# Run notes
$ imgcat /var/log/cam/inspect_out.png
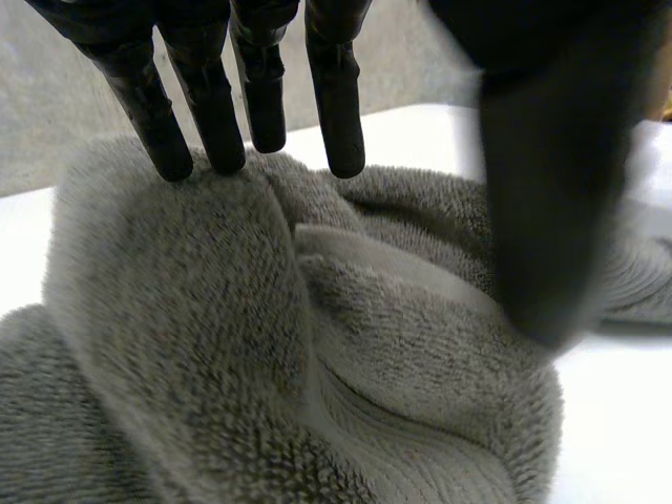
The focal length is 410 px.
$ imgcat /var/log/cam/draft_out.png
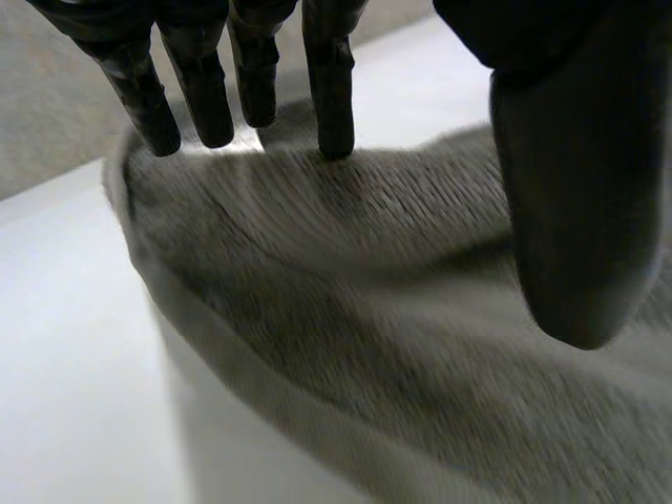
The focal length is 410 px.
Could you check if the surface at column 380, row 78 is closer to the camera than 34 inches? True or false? true
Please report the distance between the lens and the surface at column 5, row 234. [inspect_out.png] Estimated at 17.6 inches.
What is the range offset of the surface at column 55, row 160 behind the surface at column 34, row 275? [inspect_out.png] The surface at column 55, row 160 is 9.1 inches farther back.
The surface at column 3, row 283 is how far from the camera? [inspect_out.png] Estimated at 13.9 inches.
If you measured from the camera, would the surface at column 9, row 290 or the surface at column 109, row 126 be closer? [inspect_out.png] Looks like the surface at column 9, row 290.
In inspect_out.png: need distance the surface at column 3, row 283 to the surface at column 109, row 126 About 13.8 inches apart.
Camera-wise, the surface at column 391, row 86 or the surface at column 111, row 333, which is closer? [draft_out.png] Should be the surface at column 111, row 333.
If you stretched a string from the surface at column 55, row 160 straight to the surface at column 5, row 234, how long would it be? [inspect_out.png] Around 7.6 inches, point to point.
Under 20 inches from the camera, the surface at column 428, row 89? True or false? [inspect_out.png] false
